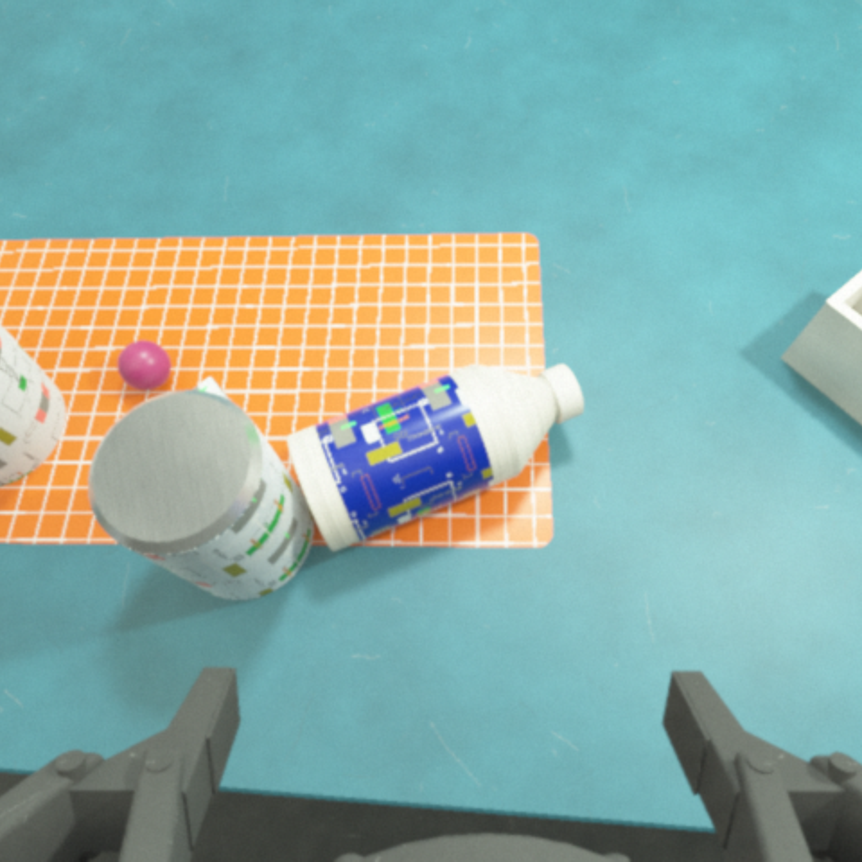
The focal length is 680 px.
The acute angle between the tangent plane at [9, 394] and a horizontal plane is 86 degrees.
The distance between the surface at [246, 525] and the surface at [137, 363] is 16.8 centimeters.
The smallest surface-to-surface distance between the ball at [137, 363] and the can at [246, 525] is 7.3 centimeters.
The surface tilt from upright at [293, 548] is 0 degrees.
